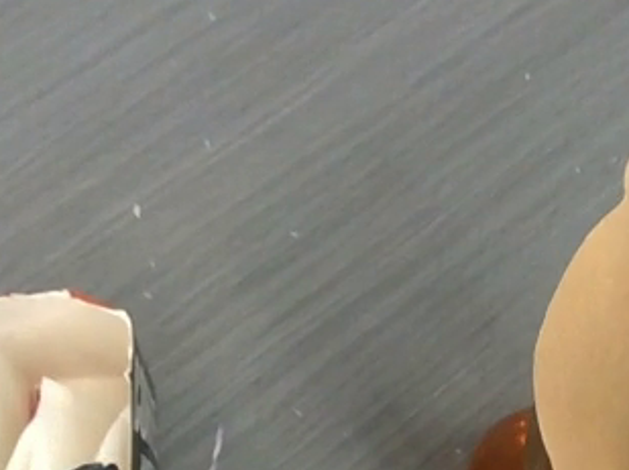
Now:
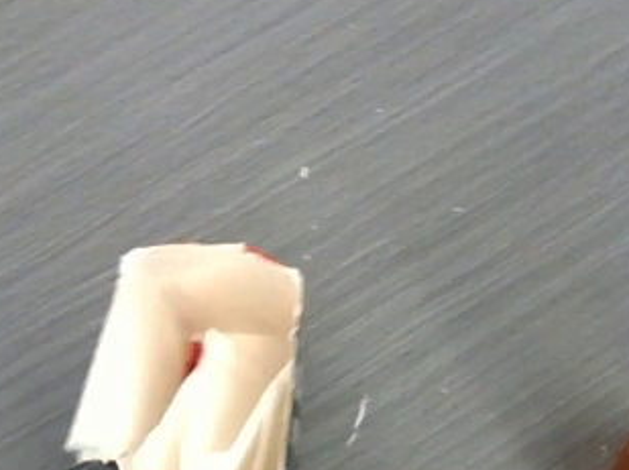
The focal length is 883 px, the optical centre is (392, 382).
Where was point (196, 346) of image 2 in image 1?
[35, 396]
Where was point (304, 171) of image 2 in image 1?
[136, 209]
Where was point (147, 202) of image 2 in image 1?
out of view
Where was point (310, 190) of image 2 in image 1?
[144, 227]
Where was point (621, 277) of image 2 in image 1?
[459, 285]
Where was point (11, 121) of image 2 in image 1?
out of view
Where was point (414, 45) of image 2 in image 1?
[235, 77]
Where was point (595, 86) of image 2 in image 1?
[415, 104]
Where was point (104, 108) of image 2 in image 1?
out of view
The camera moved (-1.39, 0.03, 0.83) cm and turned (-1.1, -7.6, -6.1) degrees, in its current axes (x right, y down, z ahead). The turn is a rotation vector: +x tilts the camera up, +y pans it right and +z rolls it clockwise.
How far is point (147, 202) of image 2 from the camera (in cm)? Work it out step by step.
Match in image 1: out of view, so can't triangulate
Depth ≈ 42.0 cm
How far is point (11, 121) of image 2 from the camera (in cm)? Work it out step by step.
Match in image 1: out of view, so can't triangulate
Depth ≈ 42.4 cm
